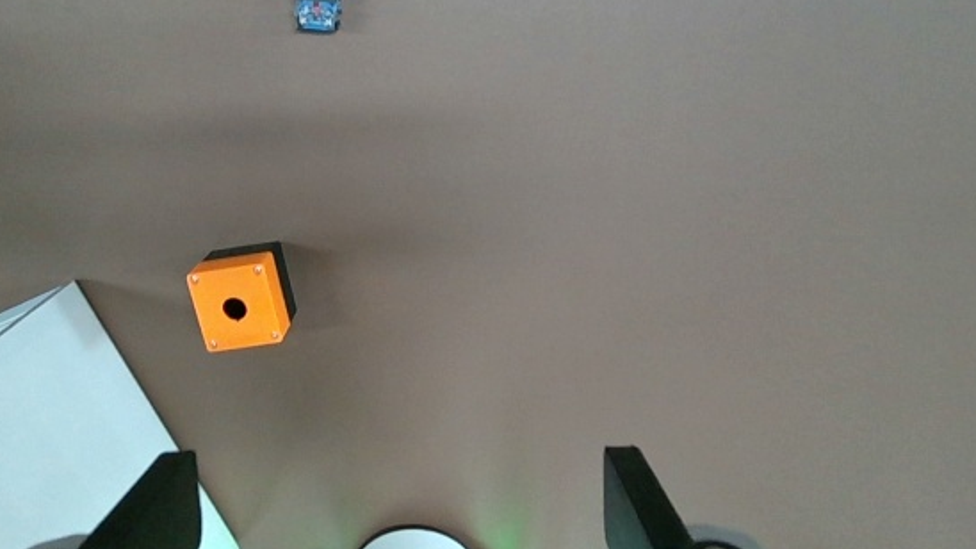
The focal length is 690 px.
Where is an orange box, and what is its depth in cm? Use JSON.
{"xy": [239, 287], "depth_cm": 61.4}
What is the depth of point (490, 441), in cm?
72.9
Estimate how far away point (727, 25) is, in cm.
60.4
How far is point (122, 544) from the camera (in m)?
0.114
